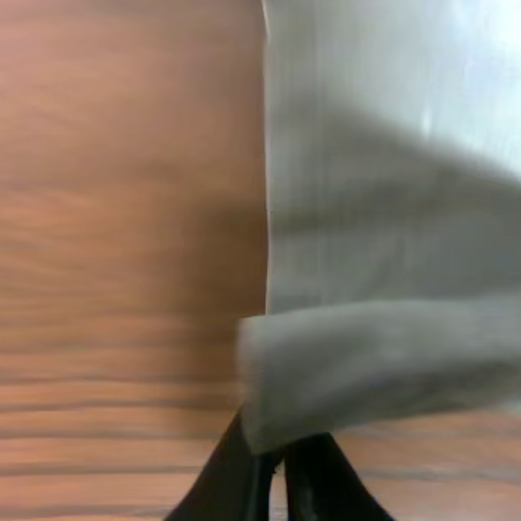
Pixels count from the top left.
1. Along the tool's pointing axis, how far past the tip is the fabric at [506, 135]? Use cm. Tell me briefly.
Looks like 8.3 cm.
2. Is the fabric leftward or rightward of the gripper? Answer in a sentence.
Pretty sure it's right.
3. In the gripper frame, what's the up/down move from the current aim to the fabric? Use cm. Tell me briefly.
Target offset 3.9 cm up.
